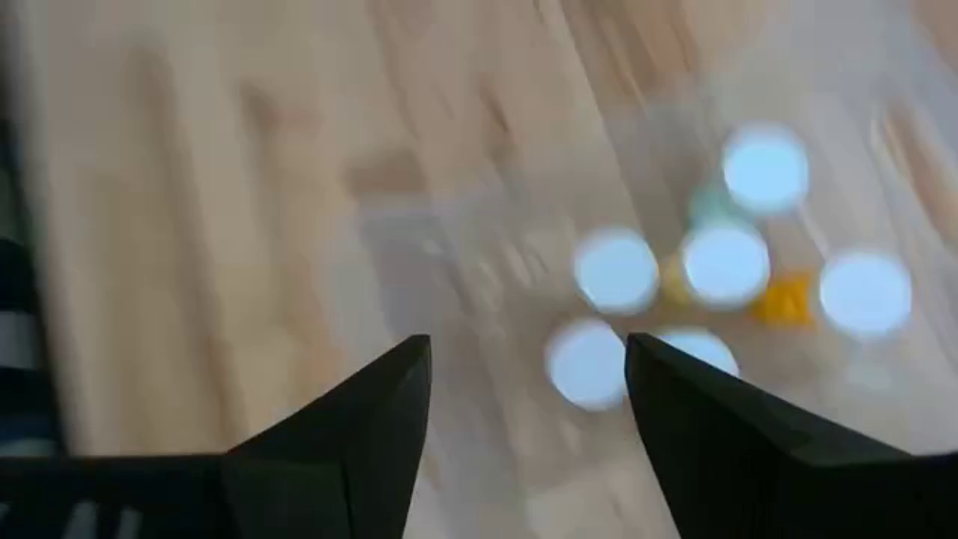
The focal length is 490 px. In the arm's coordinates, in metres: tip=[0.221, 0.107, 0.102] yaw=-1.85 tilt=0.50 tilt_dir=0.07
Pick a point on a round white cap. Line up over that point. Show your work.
Round white cap: at (865, 277)
Spot straight below the gripper: (554, 340)
Error right in the picture ≈ 0.095 m
Error up in the picture ≈ 0.020 m
Picture right, in the arm's axes = (cos(yaw), sin(yaw)) = (cos(-1.85), sin(-1.85)) = (-0.276, -0.961)
Picture up, in the arm's axes = (-sin(yaw), cos(yaw)) = (0.961, -0.276)
Move = error right × picture right + error up × picture up = 0.095 × (-0.276, -0.961) + 0.020 × (0.961, -0.276) = (-0.007, -0.097) m
Goal = tip + move = (0.221, 0.107) + (-0.007, -0.097) = (0.214, 0.010) m
Distance to move = √((-0.007)² + (-0.097)²) = 0.097 m
Already lined up (within 0.02 m)? 0.097 ≥ 0.02, so no
